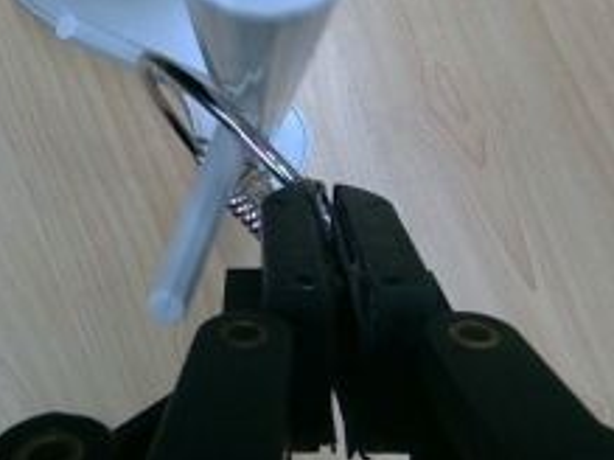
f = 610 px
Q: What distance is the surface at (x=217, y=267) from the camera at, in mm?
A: Approximately 318mm
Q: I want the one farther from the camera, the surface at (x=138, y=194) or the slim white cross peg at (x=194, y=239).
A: The surface at (x=138, y=194)
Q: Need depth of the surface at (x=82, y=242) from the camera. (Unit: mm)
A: Approximately 310mm
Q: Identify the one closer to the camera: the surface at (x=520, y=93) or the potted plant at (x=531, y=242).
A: Not in the image
